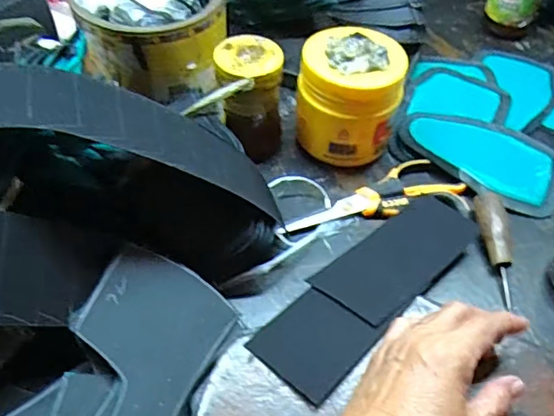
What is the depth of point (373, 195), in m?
0.478
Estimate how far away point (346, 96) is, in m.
0.452
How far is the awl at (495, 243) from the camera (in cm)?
45.3
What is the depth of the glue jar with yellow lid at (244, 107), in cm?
48.5
